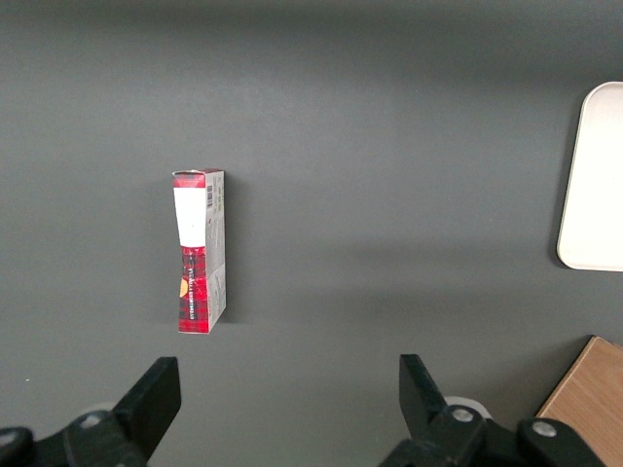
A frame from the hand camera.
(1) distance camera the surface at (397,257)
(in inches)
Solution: 21.6 inches
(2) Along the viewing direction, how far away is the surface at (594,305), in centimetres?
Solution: 56.6 centimetres
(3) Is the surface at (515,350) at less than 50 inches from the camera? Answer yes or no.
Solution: yes
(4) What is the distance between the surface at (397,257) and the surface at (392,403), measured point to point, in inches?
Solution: 9.8 inches
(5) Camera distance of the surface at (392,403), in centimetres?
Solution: 61.0 centimetres
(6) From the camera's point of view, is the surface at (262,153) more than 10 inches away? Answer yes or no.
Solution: yes
